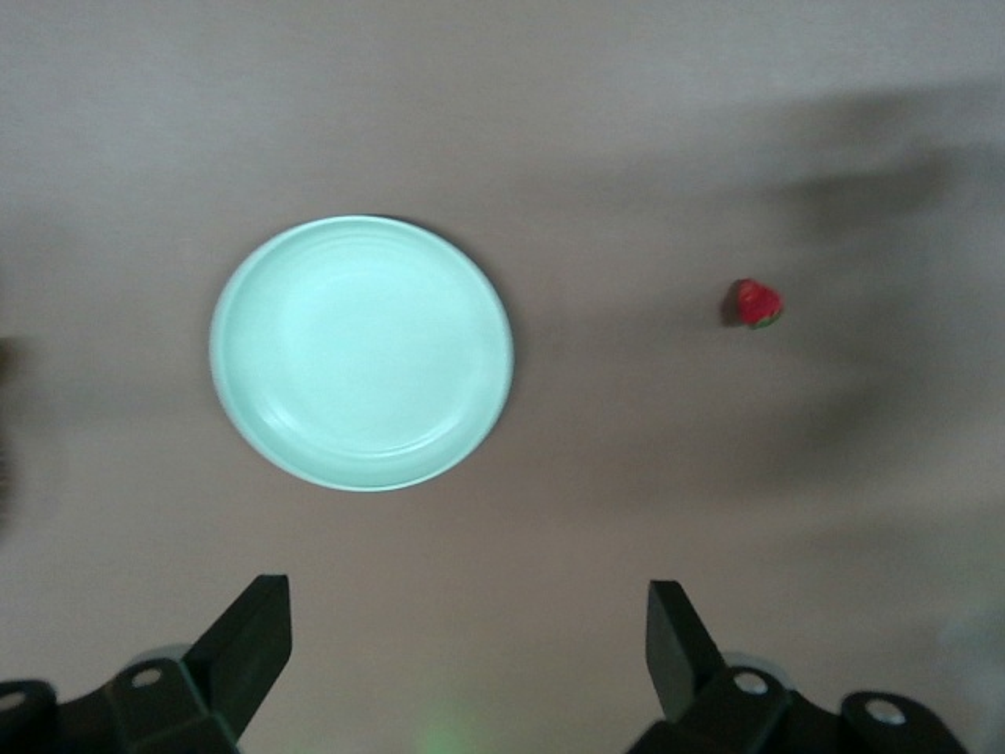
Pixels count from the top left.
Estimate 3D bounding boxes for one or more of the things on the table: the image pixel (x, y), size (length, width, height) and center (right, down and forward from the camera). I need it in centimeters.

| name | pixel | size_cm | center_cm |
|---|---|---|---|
| mint green plate | [363, 354] | [19.6, 19.4, 2.2] | [-9.4, -1.2, 43.2] |
| red strawberry | [759, 305] | [3.3, 2.7, 2.2] | [19.1, -5.6, 45.3] |

